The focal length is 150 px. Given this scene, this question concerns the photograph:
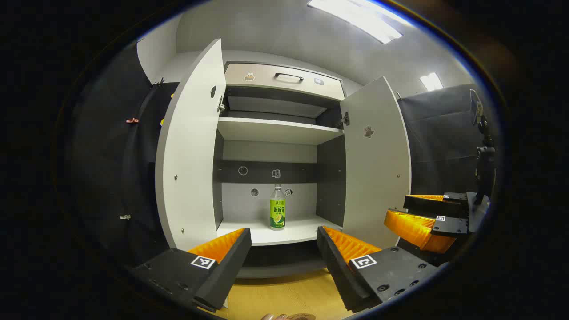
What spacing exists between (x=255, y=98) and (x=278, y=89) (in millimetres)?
131

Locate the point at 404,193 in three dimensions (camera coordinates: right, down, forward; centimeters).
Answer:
(30.2, 8.9, 25.3)

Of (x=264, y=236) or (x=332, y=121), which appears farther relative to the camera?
(x=332, y=121)

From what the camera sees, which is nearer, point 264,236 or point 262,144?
point 264,236

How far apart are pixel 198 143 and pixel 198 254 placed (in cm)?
25.2

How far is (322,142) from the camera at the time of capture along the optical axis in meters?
0.715

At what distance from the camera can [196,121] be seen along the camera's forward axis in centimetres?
23.6

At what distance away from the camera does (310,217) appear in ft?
2.343

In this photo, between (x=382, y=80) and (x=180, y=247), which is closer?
(x=180, y=247)

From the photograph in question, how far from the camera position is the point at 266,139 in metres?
0.677

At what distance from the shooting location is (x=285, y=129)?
0.524 m

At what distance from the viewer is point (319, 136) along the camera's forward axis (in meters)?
0.603

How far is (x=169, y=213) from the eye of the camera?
13.5 centimetres

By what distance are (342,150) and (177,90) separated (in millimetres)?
571

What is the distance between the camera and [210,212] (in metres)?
0.336

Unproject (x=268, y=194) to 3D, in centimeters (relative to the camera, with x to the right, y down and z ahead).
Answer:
(-7.6, 18.7, 69.8)

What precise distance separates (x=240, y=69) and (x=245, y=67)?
0.85 inches

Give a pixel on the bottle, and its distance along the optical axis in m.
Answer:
(277, 208), 0.526 m
